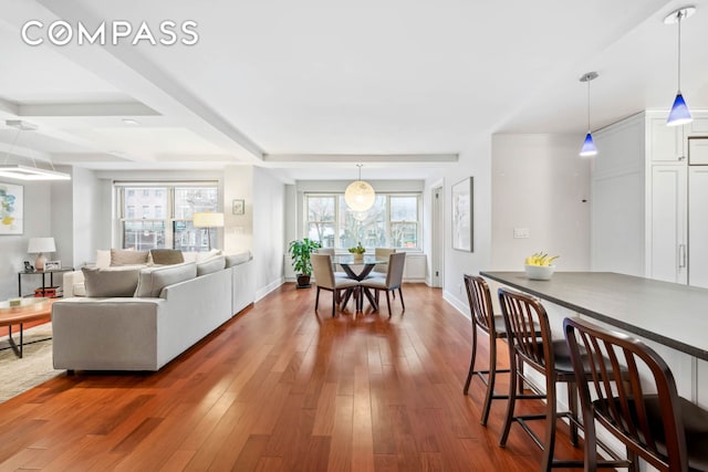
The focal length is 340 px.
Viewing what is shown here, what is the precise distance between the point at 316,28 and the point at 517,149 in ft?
9.66

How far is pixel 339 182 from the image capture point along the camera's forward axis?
26.0 ft

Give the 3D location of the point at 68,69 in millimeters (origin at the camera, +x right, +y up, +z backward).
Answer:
(-2197, 1284, -2645)

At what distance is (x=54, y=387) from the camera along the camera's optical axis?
8.60 ft

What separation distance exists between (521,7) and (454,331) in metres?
3.27

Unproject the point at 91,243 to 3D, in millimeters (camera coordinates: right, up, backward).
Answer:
(-5105, -150, -6688)

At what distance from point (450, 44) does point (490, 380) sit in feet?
7.08

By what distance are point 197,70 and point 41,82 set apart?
57.8 inches

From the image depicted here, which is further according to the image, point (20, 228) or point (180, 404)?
point (20, 228)

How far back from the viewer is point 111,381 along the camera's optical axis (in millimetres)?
2734

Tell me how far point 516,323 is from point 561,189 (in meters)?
2.90

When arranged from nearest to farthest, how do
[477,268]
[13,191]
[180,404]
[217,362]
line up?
1. [180,404]
2. [217,362]
3. [477,268]
4. [13,191]

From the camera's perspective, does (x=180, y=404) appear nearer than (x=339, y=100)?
Yes

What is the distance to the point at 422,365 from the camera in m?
3.05

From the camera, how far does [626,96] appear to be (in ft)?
9.79

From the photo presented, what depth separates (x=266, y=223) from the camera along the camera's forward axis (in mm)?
6496

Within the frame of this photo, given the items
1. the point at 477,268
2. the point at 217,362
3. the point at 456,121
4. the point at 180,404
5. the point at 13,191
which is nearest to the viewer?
the point at 180,404

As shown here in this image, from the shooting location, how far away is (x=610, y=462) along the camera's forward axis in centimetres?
144

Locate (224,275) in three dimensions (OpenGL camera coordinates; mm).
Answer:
(-1638, -502, -4336)

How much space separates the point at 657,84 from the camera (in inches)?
108

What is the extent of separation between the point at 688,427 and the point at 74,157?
766 cm

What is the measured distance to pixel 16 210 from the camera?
5.59 metres
